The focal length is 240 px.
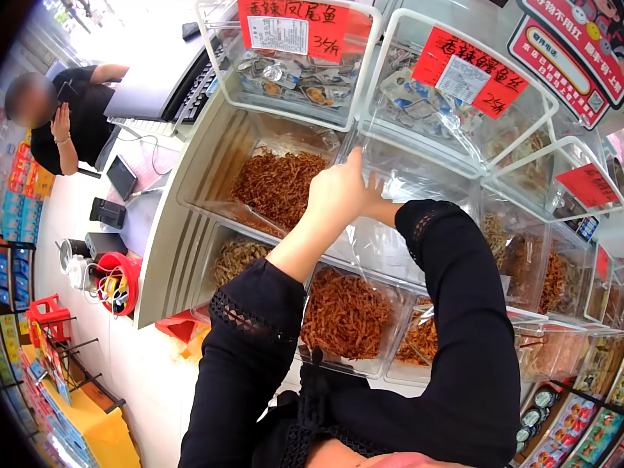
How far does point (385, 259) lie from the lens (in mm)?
534

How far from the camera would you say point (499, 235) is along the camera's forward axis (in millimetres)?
585

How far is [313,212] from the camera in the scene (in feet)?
0.910

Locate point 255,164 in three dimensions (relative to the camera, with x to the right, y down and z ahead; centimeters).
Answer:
(-16.5, -19.8, 66.3)

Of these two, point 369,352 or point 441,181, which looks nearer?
point 441,181

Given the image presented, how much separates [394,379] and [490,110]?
0.687 metres

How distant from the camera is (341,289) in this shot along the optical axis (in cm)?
68.4

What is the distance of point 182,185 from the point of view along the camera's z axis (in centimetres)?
43.9

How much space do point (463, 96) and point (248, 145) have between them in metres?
0.571

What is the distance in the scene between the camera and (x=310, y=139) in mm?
595

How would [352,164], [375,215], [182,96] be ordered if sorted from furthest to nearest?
[375,215] > [182,96] > [352,164]

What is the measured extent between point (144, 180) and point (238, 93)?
32.8 centimetres

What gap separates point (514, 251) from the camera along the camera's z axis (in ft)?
1.825

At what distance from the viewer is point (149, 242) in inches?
15.82

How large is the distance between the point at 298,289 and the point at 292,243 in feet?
0.178

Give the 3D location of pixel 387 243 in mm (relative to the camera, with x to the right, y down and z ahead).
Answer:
(177, 23, 546)

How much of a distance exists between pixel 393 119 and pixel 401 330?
1.850ft

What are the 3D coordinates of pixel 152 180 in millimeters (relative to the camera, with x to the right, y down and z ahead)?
(-412, -134, 510)

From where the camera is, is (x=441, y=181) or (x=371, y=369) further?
(x=371, y=369)

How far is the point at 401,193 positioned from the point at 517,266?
0.453 metres

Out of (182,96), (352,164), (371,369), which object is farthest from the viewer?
(371,369)

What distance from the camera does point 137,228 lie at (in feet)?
1.668

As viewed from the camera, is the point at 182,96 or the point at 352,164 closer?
the point at 352,164
